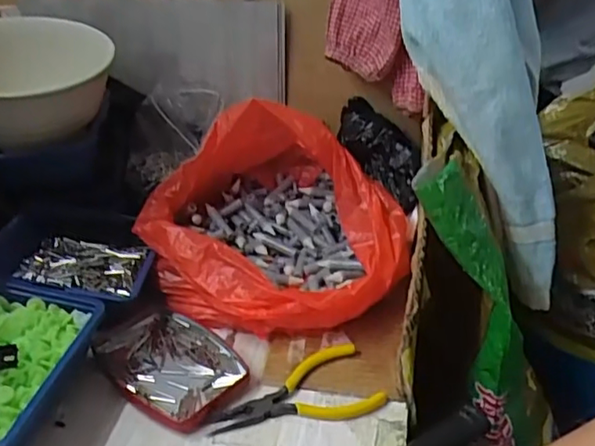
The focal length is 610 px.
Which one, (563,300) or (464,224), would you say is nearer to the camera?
(464,224)

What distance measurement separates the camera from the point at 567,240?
0.547m

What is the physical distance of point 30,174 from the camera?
55.0cm

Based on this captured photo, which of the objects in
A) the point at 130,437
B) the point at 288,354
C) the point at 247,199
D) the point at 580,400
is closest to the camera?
the point at 130,437

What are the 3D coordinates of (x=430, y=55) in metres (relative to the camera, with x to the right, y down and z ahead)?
(0.098, -0.123, 0.450)

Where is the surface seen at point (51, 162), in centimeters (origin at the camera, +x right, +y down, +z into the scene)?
(-22.7, -5.6, 54.8)

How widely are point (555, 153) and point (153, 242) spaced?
435 mm

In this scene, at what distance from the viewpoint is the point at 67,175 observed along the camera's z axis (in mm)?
559

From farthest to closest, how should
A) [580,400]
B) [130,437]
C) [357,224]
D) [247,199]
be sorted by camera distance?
[580,400]
[247,199]
[357,224]
[130,437]

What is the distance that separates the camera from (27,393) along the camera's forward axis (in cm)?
40.1

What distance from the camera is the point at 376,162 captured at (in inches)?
24.05

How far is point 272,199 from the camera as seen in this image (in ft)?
2.042

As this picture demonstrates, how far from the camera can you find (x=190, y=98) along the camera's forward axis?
66.1cm

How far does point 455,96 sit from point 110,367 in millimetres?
333

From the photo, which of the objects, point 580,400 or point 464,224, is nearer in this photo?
point 464,224

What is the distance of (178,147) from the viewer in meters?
0.651

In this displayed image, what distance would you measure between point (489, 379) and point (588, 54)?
814 mm

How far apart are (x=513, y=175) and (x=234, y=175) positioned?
0.924ft

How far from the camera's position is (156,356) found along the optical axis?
0.482 m

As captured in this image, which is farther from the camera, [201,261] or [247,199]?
[247,199]

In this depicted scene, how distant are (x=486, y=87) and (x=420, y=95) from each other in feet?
0.259

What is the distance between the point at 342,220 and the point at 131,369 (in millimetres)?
231

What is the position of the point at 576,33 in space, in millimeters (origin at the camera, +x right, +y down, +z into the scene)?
(478, -326, 1061)
